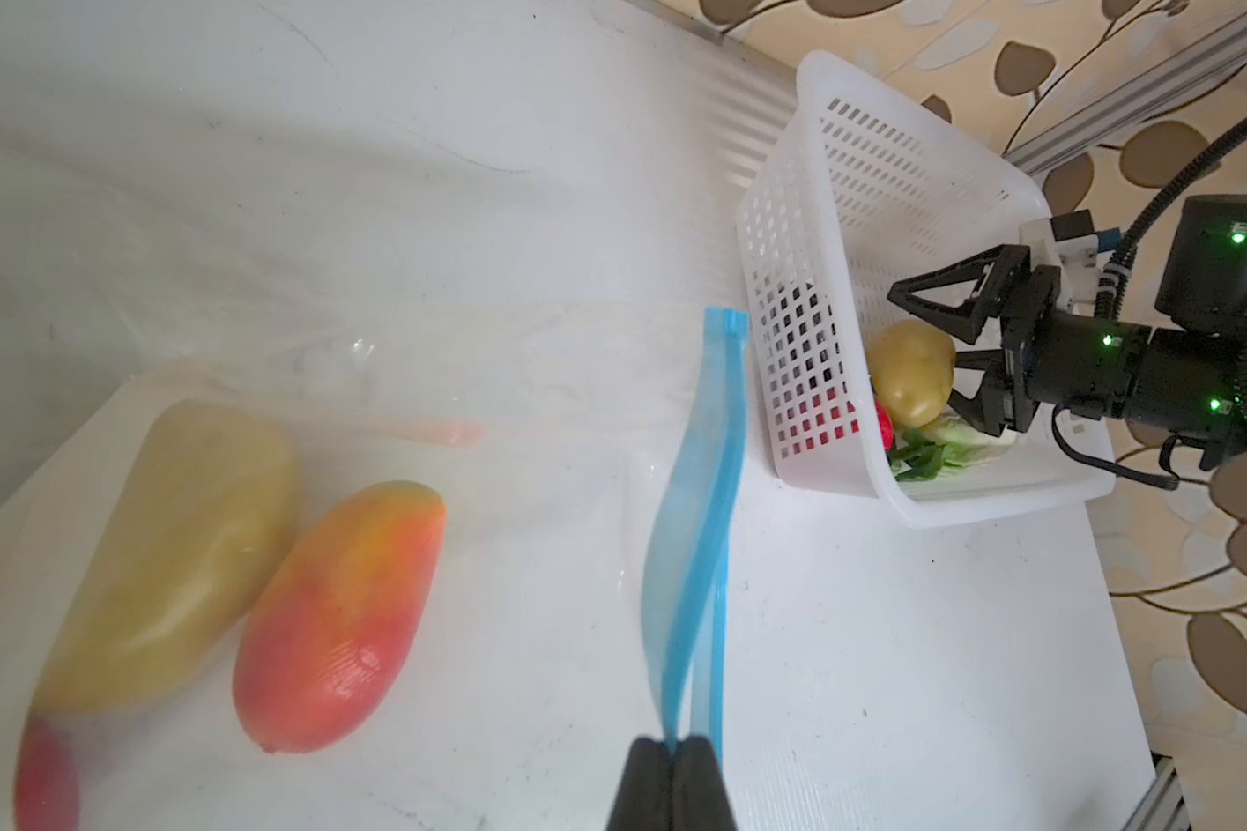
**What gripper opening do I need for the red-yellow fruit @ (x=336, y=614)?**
Approximately 4.9 cm.

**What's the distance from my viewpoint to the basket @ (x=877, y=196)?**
Approximately 46.7 cm.

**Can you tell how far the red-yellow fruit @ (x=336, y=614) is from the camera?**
Approximately 18.7 cm.

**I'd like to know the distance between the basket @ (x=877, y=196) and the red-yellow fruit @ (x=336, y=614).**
Approximately 45.2 cm.

